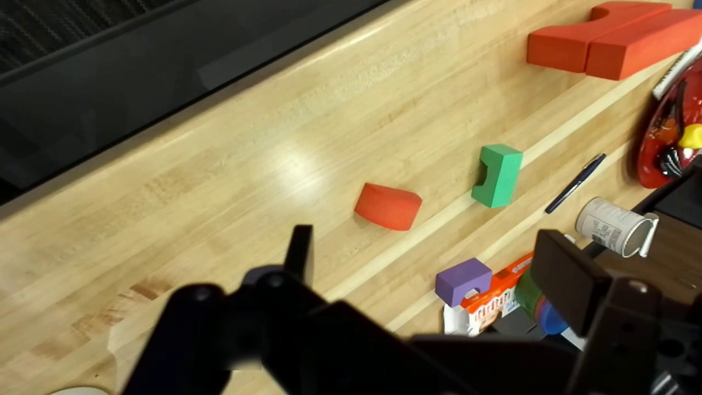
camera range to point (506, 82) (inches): 19
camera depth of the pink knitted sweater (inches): can't see any pink knitted sweater
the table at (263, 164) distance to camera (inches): 15
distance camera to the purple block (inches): 23
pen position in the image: (576, 184)
